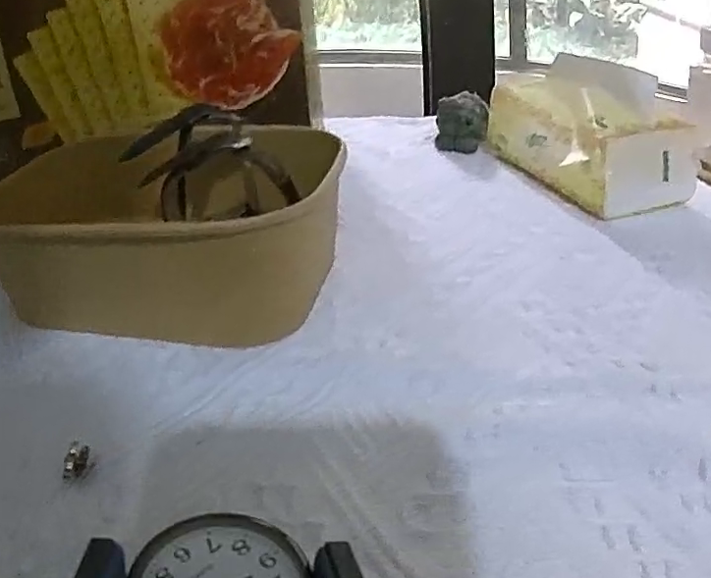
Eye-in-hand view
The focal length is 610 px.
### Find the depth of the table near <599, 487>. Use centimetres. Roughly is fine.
roughly 17 cm

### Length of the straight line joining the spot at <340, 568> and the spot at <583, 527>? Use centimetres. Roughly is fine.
roughly 9 cm

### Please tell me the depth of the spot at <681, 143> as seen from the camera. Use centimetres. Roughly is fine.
roughly 33 cm

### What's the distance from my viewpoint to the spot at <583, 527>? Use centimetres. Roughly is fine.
roughly 16 cm

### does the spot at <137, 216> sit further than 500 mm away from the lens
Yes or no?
no

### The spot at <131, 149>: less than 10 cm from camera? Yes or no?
no

